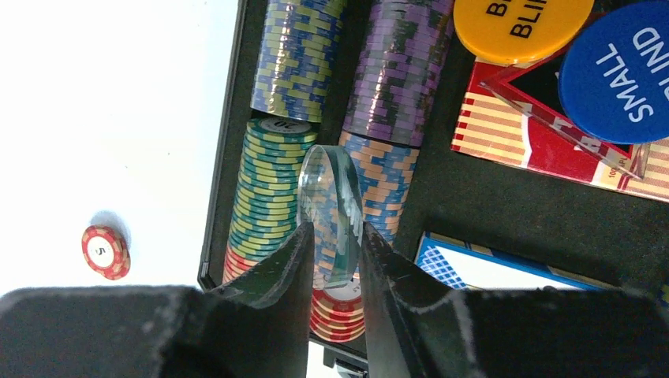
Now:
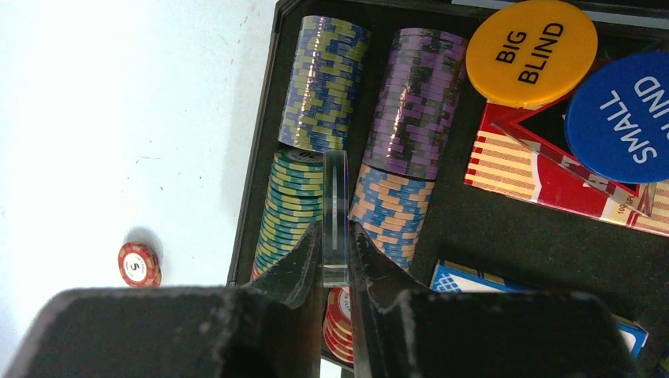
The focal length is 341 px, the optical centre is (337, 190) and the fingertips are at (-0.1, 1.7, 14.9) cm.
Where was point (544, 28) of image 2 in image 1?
out of view
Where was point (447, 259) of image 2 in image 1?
[433, 231]
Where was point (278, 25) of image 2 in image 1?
out of view
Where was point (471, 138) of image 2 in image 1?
[458, 100]
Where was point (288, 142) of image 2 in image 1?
[261, 108]
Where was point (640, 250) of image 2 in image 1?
[628, 215]
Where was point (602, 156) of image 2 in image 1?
[597, 116]
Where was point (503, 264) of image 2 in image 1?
[491, 234]
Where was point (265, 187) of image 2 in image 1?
[238, 160]
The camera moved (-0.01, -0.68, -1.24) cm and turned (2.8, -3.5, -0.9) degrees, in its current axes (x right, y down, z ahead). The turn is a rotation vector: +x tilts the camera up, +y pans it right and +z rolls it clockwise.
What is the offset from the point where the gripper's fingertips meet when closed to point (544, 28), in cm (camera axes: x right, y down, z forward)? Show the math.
Match in image 1: out of view, so can't triangulate
Estimated depth ≈ 14.0 cm
Right of the camera ≈ 8.7 cm
Down from the camera ≈ -6.8 cm
Offset = (right, down, depth) - fingertips = (8.7, -6.8, 14.0) - (-0.1, 1.7, 14.9) = (8.8, -8.5, -0.9) cm
Between the fingers? no
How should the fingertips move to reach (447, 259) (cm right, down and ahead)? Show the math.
Match in image 1: (433, 231)
Lens distortion: small
Corrected for the turn = (433, 231) rotated by (-2.8, 3.5, 0.9) degrees = (456, 251)
Shift in x = 456 - 447 = 9 px, too small to triangulate
Estimated depth ≈ 17.6 cm
Right of the camera = (x - centre x) * depth / focal length = (447 - 337) * 17.6 / 341 = 5.7 cm
Down from the camera = (y - centre y) * depth / focal length = (259 - 190) * 17.6 / 341 = 3.6 cm
Offset = (right, down, depth) - fingertips = (5.7, 3.6, 17.6) - (-0.1, 1.7, 14.9) = (5.8, 1.9, 2.7) cm
Between the fingers? no
